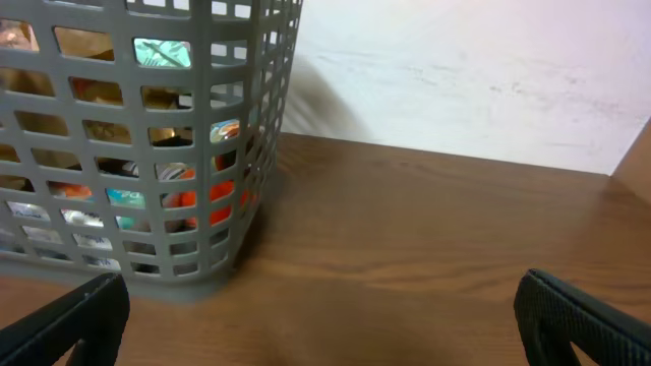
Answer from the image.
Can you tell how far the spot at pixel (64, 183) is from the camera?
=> 21.9 cm
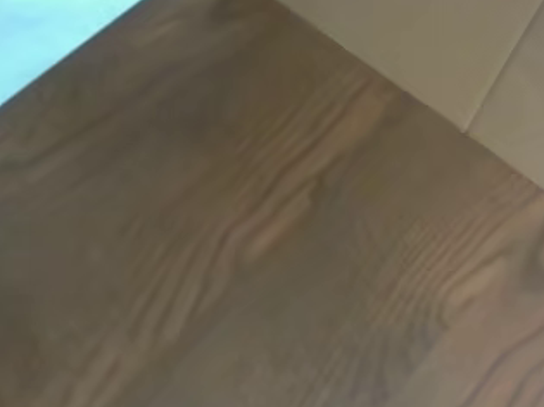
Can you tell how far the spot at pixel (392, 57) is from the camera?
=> 63.4 cm
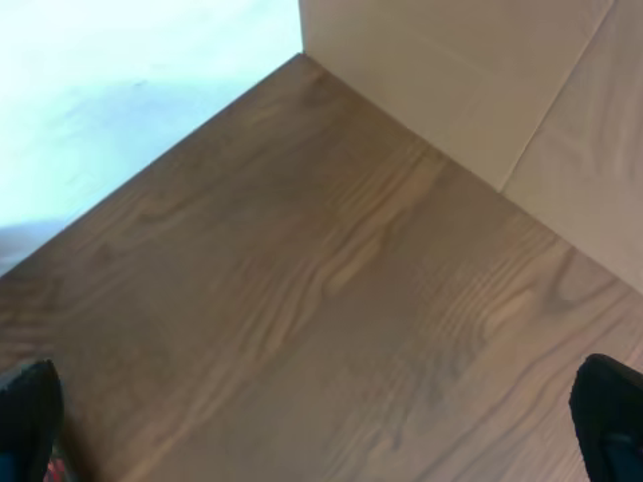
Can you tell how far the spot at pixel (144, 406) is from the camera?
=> 52.7 cm
